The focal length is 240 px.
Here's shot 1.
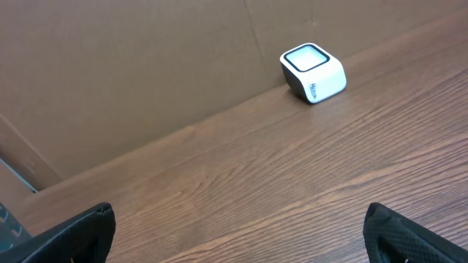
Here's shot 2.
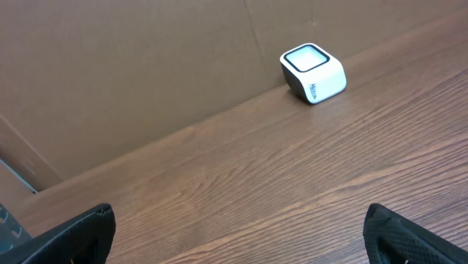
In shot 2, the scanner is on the right.
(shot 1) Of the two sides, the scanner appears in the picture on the right.
